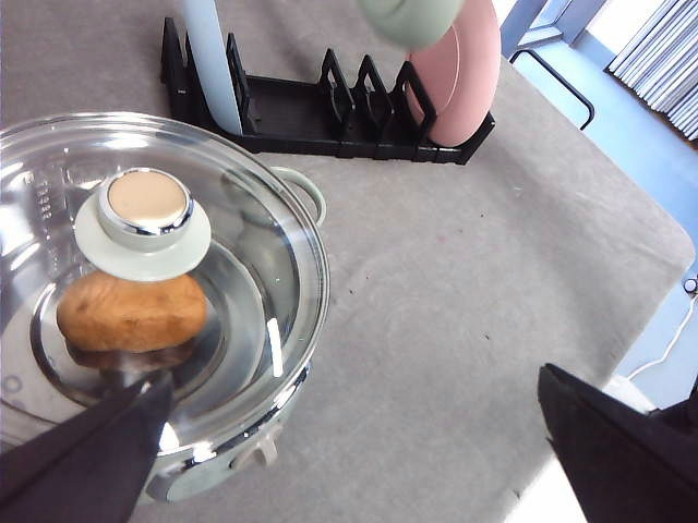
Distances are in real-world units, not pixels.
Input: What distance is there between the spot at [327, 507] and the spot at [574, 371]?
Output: 33.5 cm
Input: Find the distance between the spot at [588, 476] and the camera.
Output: 9.7 cm
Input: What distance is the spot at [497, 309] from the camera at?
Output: 58.9 cm
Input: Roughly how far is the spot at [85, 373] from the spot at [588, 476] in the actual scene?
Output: 35.3 cm
